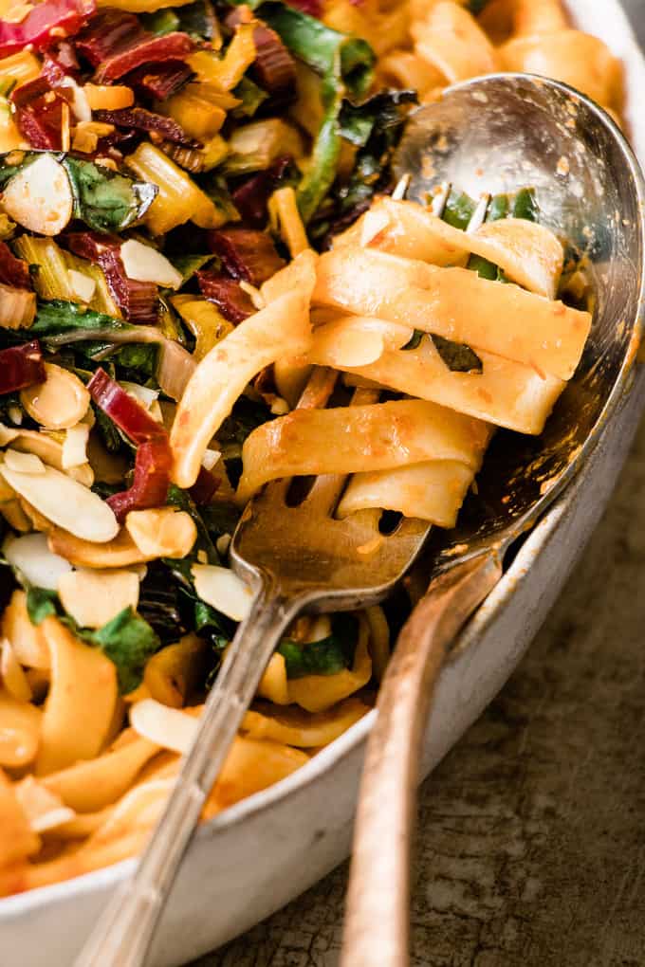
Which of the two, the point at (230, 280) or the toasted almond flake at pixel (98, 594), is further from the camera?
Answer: the point at (230, 280)
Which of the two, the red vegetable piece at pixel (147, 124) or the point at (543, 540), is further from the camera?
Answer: the red vegetable piece at pixel (147, 124)
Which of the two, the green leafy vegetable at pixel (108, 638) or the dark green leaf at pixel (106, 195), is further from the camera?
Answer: the dark green leaf
